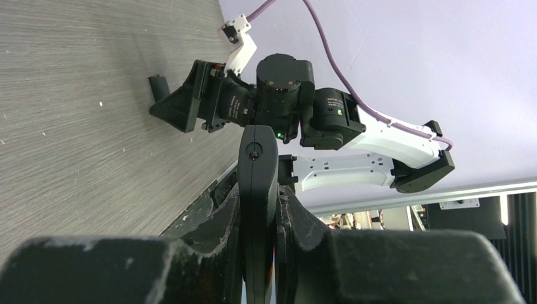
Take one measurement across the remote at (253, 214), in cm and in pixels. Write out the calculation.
Actual size ≈ 1.2 cm
Edges: (240, 214), (275, 214)
Apparent size = 275 - 240 = 35 px
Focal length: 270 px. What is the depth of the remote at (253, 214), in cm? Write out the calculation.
Distance from the camera = focal length · actual size / apparent size = 270 · 1.2 / 35 = 9.3 cm
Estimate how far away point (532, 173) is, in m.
0.743
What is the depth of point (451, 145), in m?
0.470
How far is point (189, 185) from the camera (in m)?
0.470
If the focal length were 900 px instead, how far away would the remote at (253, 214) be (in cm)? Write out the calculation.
Distance from the camera = focal length · actual size / apparent size = 900 · 1.2 / 35 = 30.9 cm
